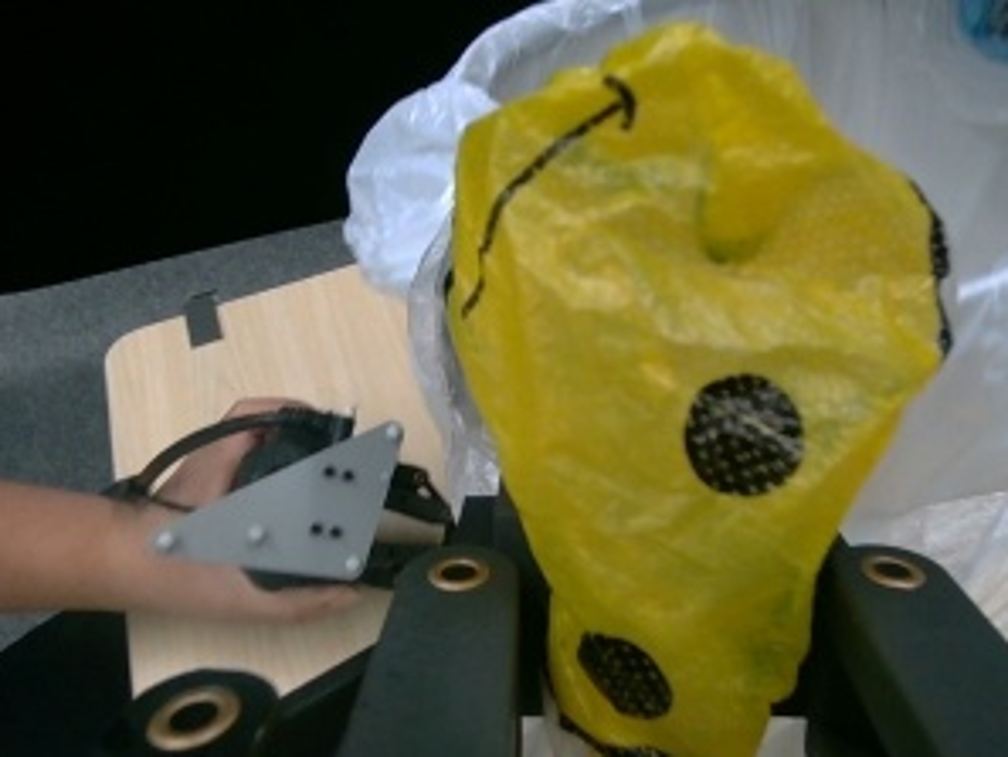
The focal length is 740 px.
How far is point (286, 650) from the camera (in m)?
0.370
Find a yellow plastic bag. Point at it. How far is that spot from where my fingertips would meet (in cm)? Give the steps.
Where the fingertips would meet: pixel (624, 449), depth ≈ 11.2 cm
Yellow plastic bag: pixel (700, 324), depth ≈ 6.2 cm
Ahead = object depth − fingertip depth = 6.2 − 11.2 = -5.0 cm
Right of the fingertips ≈ 0.3 cm
Down from the fingertips ≈ -1.3 cm
Straight-line distance = √(ahead² + right² + down²) = √((-5.0)² + 0.3² + (-1.3)²) = 5.2 cm
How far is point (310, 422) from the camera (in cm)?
30.9
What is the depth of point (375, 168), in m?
0.248
